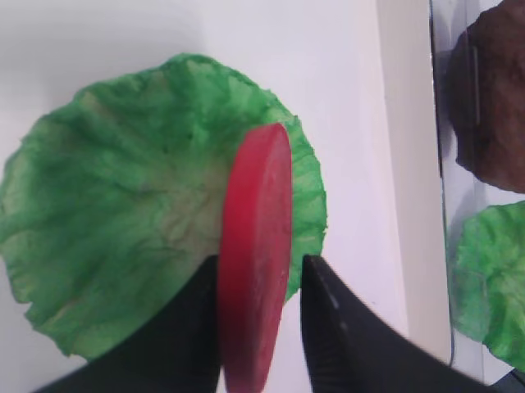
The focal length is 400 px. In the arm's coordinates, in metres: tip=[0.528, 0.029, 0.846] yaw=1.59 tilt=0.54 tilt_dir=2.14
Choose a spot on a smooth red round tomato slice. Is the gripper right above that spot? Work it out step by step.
Smooth red round tomato slice: pixel (253, 263)
Spot straight below the gripper: (219, 242)
Offset right in the image ≈ -0.018 m (measured parallel to the ground, though from here the point appears right of the landing spot)
Offset up in the image ≈ 0.012 m (measured parallel to the ground, though from here the point appears below the landing spot)
Image right, in the arm's axes = (cos(yaw), sin(yaw)) = (cos(1.59), sin(1.59)) = (-0.019, 1.000)
Image up, in the arm's axes = (-sin(yaw), cos(yaw)) = (-1.000, -0.019)
Move = offset right · image right + offset up · image up = -0.018 · (-0.019, 1.000) + 0.012 · (-1.000, -0.019) = (-0.012, -0.018) m
Target = tip + move = (0.528, 0.029) + (-0.012, -0.018) = (0.516, 0.011) m
Distance to move = √((-0.012)² + (-0.018)²) = 0.022 m
Lined up (within 0.02 m)? 0.022 ≥ 0.02, so no
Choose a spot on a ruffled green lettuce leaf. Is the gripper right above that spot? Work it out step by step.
Ruffled green lettuce leaf: pixel (123, 221)
Spot straight below the gripper: (219, 242)
Offset right in the image ≈ -0.035 m
Offset up in the image ≈ 0.012 m
Image right, in the arm's axes = (cos(yaw), sin(yaw)) = (cos(1.59), sin(1.59)) = (-0.019, 1.000)
Image up, in the arm's axes = (-sin(yaw), cos(yaw)) = (-1.000, -0.019)
Move = offset right · image right + offset up · image up = -0.035 · (-0.019, 1.000) + 0.012 · (-1.000, -0.019) = (-0.011, -0.035) m
Target = tip + move = (0.528, 0.029) + (-0.011, -0.035) = (0.517, -0.006) m
Distance to move = √((-0.011)² + (-0.035)²) = 0.037 m
Lined up (within 0.02 m)? 0.037 ≥ 0.02, so no
